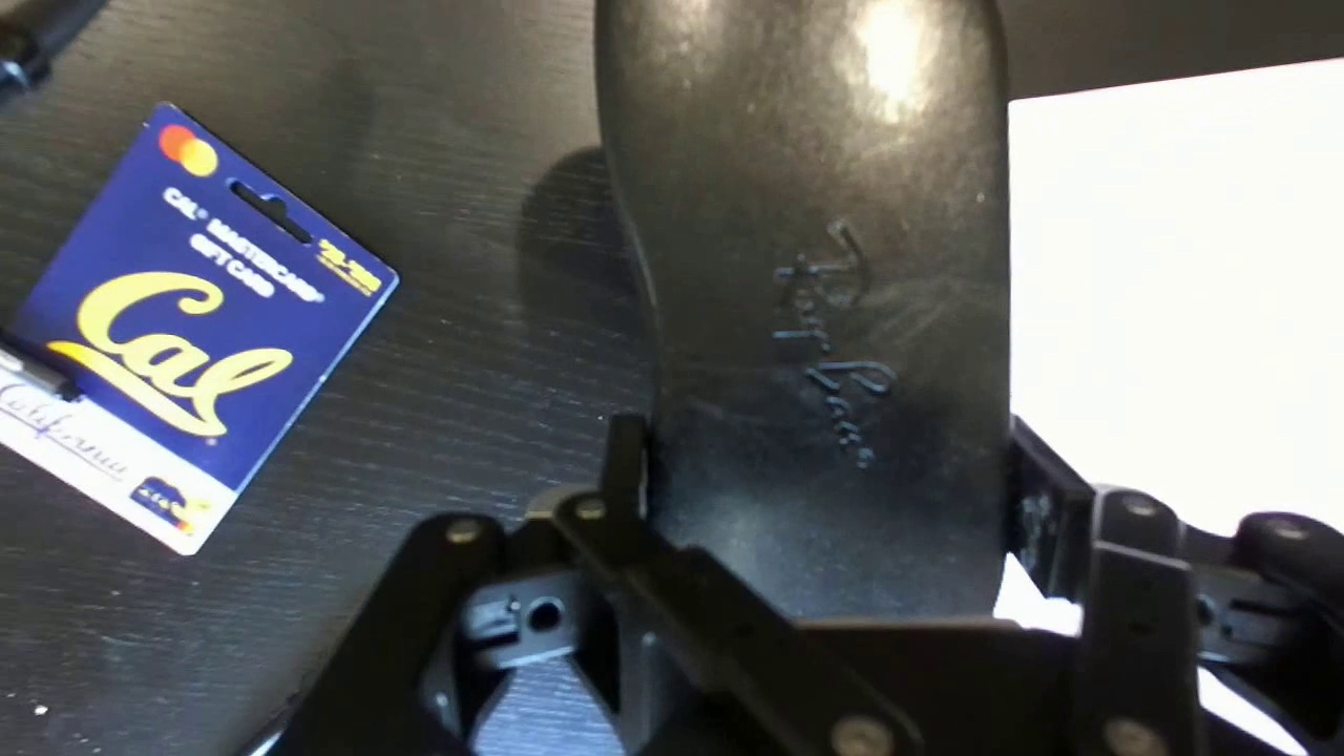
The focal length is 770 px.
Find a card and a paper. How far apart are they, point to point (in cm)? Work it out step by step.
Card: at (198, 324), depth ≈ 27.2 cm
Paper: at (1176, 282), depth ≈ 31.1 cm
Offset across the image ≈ 37.1 cm
Depth offset = 31.1 − 27.2 = 3.9 cm
Total distance = √(offset across the image² + depth offset²) = √(37.1² + 3.9²) = 37.3 cm
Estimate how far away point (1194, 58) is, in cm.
29.1
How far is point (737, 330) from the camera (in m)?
0.141
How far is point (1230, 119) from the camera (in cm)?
29.8
